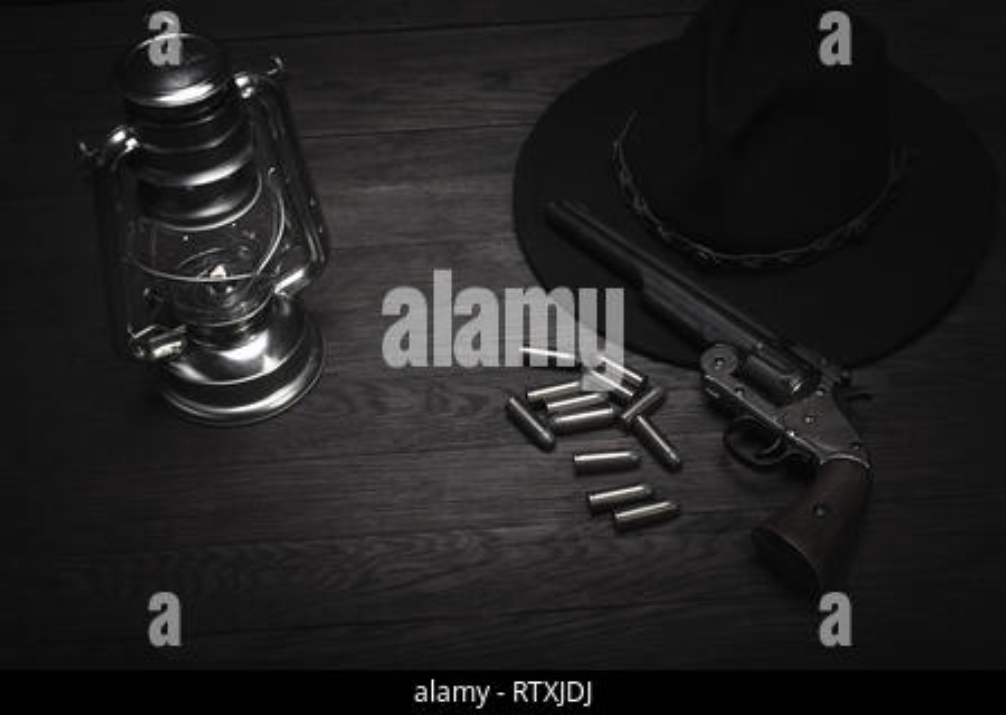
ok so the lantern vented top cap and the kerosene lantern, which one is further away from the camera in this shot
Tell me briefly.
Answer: The kerosene lantern, I'd say.
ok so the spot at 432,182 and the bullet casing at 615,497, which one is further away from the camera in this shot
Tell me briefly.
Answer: The spot at 432,182, I'd say.
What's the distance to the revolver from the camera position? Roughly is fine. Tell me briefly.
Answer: Around 43 inches.
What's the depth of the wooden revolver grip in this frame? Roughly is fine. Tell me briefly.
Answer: Maybe 40 inches.
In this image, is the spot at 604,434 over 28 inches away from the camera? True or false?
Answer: True.
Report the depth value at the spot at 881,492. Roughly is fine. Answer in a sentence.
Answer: The spot at 881,492 sits about 42 inches away.
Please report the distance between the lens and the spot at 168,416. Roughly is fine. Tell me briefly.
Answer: 45 inches, roughly.
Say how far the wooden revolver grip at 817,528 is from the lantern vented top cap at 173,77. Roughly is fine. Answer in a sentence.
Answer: My estimate is 18 inches.
